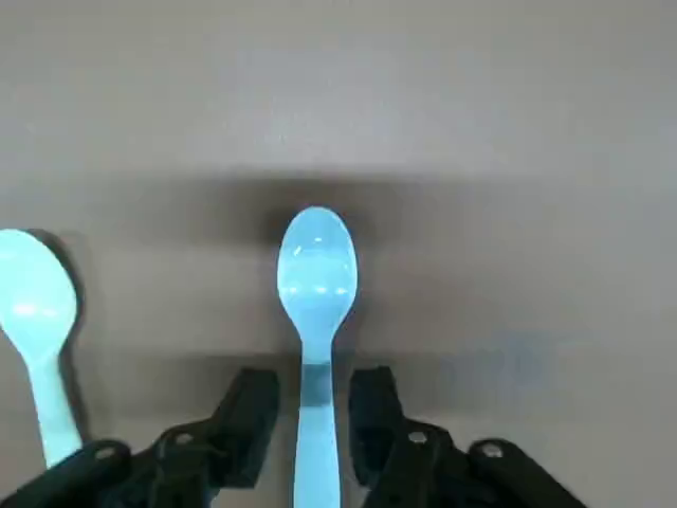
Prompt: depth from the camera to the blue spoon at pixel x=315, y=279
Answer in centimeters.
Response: From where the picture was taken, the blue spoon at pixel x=315, y=279 is about 16.5 cm away.

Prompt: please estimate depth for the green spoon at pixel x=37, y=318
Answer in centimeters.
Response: The camera sees the green spoon at pixel x=37, y=318 at a depth of 17.2 cm.

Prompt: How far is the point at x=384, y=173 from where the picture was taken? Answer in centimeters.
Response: The range from the camera to the point at x=384, y=173 is 16.8 cm.

